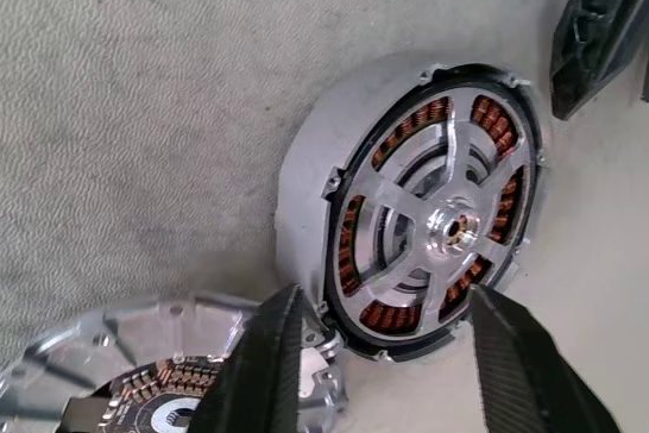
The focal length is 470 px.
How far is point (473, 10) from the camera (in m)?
0.15
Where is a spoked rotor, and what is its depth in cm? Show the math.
Location: (435, 214)
Edges: (389, 360), (423, 56)
Apparent size = √((423 − 389)² + (360 − 56)²) = 306 px
True size ≈ 9.0 cm
Depth = focal length × true size / apparent size = 470 × 9.0 / 306 = 13.8 cm
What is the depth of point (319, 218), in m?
0.11
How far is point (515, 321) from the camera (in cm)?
8.4
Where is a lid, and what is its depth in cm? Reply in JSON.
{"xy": [32, 422], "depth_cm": 9.7}
